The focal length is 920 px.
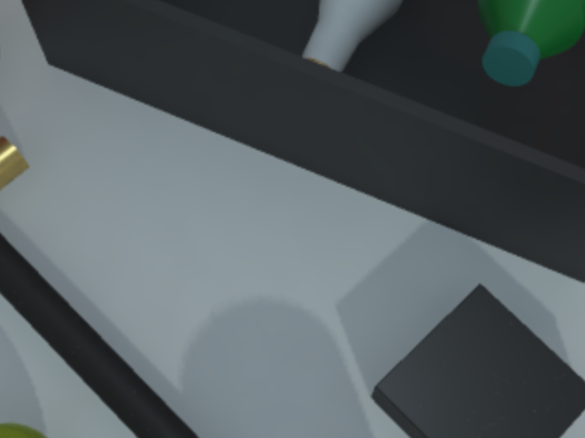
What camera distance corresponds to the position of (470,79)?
2.163ft

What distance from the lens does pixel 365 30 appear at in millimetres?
633

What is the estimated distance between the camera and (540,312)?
59.2cm

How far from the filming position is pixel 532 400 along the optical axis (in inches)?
21.16

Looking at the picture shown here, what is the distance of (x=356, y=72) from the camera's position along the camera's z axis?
0.66 meters

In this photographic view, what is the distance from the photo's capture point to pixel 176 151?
2.090 ft

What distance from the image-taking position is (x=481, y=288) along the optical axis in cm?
56.5

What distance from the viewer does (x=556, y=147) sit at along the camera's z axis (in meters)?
0.64
